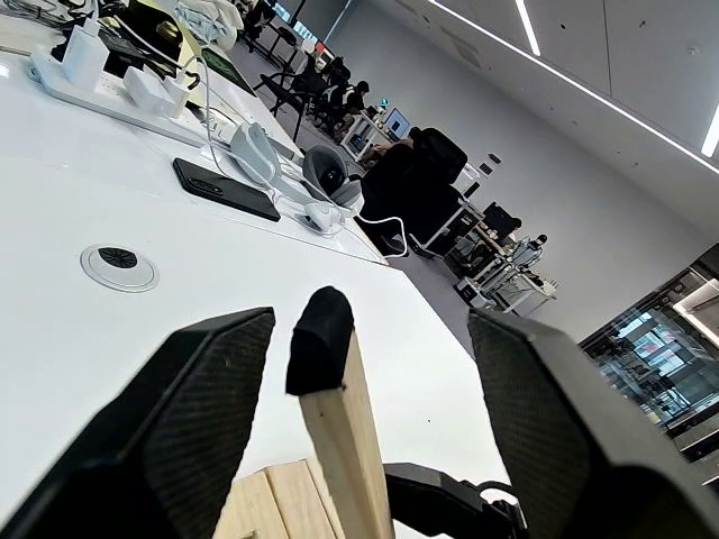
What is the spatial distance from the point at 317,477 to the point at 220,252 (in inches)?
11.25

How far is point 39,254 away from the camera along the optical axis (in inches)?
10.27

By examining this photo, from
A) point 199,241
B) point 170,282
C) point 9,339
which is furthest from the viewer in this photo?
point 199,241

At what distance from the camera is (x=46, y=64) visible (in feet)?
1.374

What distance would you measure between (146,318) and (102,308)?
0.099 feet

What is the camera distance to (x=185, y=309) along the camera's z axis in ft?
1.040

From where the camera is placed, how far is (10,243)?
0.822ft

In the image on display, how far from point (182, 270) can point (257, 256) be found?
12.6cm

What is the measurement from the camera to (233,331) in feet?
0.250

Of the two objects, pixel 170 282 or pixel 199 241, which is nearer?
pixel 170 282

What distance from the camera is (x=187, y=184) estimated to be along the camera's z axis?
1.540 ft

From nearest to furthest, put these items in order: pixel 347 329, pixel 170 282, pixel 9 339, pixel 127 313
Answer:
pixel 347 329, pixel 9 339, pixel 127 313, pixel 170 282

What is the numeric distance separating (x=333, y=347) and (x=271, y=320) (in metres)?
0.033

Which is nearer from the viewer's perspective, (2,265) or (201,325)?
(201,325)

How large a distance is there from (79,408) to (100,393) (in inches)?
0.58

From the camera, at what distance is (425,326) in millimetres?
689

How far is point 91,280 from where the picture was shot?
0.900 ft

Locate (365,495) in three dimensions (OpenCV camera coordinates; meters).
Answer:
(0.000, 0.051, 0.087)

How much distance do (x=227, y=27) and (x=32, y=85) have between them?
1.206 m

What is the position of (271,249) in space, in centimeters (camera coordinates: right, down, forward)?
(-14.2, -6.7, 50.3)

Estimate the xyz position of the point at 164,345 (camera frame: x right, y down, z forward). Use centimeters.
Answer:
(-4.1, 1.0, 6.9)

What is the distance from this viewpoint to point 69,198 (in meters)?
0.320

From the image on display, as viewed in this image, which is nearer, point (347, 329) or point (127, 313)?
point (347, 329)
